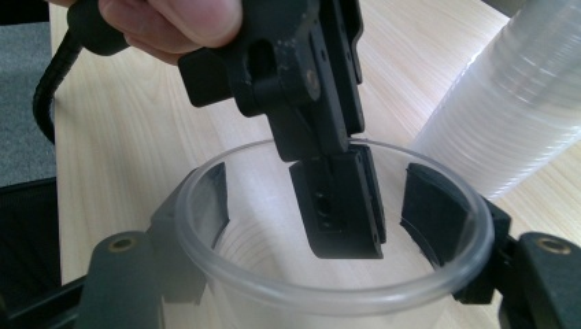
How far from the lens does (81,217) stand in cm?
18.3

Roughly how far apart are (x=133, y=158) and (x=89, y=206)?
0.140ft

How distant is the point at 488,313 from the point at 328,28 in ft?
0.613

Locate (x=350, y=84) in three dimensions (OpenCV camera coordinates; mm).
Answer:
(23, -30, 111)

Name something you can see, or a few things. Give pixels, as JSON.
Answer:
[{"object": "single clear cup", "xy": [329, 274]}]

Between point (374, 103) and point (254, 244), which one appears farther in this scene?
point (374, 103)

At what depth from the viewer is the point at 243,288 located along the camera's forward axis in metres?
0.062

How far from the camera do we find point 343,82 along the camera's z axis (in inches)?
4.39

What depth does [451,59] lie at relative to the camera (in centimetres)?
35.5

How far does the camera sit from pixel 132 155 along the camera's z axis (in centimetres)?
21.4

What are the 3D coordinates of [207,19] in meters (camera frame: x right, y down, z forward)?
(-0.018, -0.032, 0.065)

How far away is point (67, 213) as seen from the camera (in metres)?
0.183

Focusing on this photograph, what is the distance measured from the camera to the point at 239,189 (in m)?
0.144

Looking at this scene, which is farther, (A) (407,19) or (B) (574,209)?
(A) (407,19)

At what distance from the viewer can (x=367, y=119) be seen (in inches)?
10.59

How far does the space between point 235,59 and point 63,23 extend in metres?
0.332

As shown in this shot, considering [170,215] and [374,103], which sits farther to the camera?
[374,103]

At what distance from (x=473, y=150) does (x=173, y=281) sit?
172 millimetres
